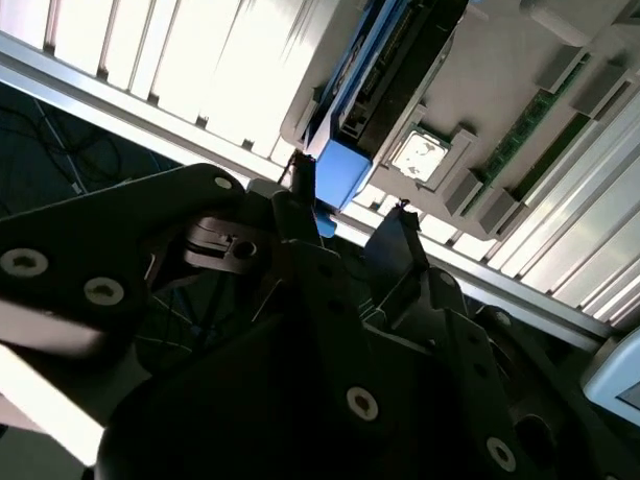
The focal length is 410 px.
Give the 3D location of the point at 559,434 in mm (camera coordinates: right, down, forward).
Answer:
(53, 43, 92)

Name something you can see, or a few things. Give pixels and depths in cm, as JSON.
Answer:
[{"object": "square processor chip", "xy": [417, 158], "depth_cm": 31.5}, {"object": "disk", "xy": [375, 81], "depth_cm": 15.9}]

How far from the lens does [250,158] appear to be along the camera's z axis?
33.7 cm

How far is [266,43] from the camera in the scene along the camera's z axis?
292mm

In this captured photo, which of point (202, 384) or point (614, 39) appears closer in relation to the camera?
point (202, 384)

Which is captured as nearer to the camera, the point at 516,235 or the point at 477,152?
the point at 477,152

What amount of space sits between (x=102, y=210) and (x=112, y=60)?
277 millimetres

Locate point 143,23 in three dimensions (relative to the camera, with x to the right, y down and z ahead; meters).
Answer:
(-0.125, -0.153, 0.287)

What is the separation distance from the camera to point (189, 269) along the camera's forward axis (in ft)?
0.353

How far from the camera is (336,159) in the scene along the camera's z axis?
0.171 m

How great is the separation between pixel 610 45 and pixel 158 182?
0.326 m

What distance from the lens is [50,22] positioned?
0.943ft

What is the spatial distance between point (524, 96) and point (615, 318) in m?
0.264

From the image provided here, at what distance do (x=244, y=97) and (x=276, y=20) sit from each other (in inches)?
2.33

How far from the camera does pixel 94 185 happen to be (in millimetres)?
1241

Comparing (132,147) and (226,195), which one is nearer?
(226,195)

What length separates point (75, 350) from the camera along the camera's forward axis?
0.062 m

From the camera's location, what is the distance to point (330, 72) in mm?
296
